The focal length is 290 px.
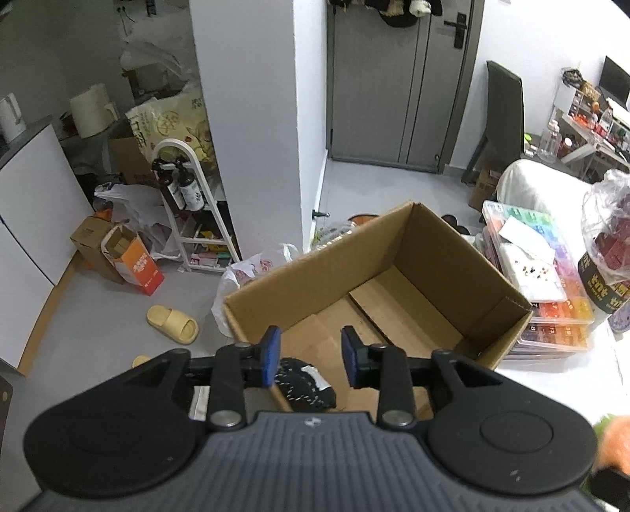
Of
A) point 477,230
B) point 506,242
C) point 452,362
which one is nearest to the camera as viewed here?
point 452,362

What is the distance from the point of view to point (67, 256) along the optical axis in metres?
1.117

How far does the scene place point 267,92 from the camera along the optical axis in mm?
623

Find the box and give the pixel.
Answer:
[488,355]

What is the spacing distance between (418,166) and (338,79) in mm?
733

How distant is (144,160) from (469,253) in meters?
1.341

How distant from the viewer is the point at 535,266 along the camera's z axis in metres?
0.259

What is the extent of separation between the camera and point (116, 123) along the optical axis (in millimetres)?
1141

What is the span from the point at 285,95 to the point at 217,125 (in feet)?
0.684

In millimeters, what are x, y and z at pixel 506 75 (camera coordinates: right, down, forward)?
(888, -857, 903)

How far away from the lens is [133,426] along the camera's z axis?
49mm

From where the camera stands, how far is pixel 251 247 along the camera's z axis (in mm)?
1082

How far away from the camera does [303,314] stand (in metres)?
0.277

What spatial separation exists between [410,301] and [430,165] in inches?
65.46

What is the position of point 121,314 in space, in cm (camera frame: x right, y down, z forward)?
(-82.7, 22.5, 106.7)

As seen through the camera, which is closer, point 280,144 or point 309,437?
point 309,437

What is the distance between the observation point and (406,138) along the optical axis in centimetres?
157.4

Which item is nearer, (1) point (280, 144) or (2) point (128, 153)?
(1) point (280, 144)
